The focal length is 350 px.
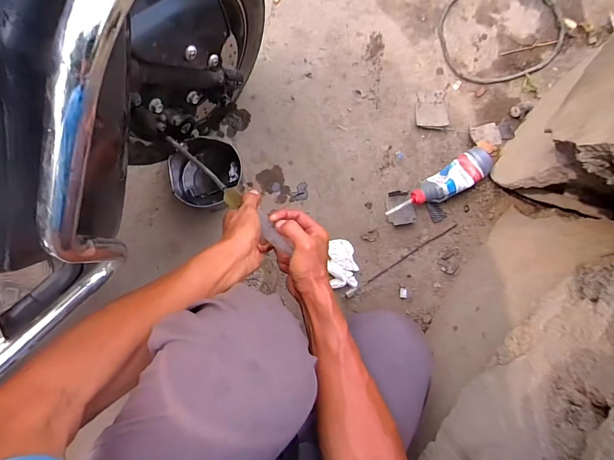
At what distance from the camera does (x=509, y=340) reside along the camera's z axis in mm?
459

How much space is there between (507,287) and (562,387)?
26.1 centimetres

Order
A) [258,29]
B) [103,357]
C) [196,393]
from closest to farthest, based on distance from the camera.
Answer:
[196,393] → [103,357] → [258,29]

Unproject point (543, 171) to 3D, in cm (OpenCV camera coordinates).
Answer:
(37.8, -9.4, 55.7)

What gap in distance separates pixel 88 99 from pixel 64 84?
11 millimetres

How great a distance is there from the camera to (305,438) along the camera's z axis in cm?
43.5

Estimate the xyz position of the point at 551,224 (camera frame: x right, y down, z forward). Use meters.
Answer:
(0.426, -0.009, 0.607)

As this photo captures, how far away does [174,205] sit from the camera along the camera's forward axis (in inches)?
28.83

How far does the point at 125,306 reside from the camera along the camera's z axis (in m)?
0.352

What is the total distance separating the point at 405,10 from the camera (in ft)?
2.539

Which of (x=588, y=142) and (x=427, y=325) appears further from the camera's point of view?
(x=427, y=325)

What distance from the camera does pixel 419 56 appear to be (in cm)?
77.3

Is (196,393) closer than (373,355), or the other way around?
(196,393)

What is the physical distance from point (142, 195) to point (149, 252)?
0.122 metres

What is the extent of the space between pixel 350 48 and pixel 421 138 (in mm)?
253

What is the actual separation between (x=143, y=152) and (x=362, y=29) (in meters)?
0.537

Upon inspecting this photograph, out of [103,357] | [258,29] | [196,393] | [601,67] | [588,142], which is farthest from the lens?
[258,29]

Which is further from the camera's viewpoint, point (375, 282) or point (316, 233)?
point (375, 282)

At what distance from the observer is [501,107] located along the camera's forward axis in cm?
76.3

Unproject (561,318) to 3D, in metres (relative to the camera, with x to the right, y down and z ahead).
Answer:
(0.298, 0.104, 0.407)

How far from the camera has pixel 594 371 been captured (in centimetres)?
33.8

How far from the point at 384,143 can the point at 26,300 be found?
2.220 feet

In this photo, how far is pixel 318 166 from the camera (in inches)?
30.08
